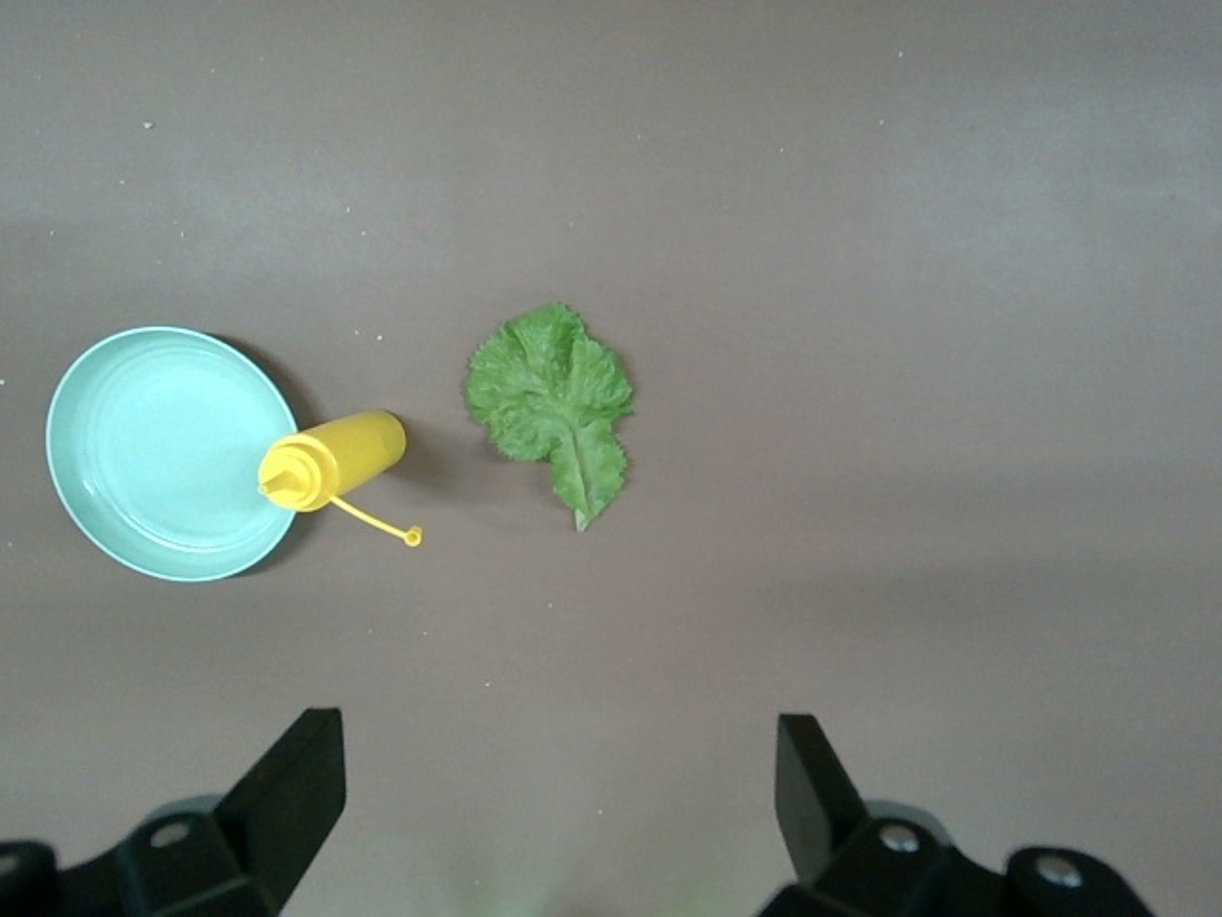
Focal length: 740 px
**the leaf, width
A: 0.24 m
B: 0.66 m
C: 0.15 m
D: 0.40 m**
C

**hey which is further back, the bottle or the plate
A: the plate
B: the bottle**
A

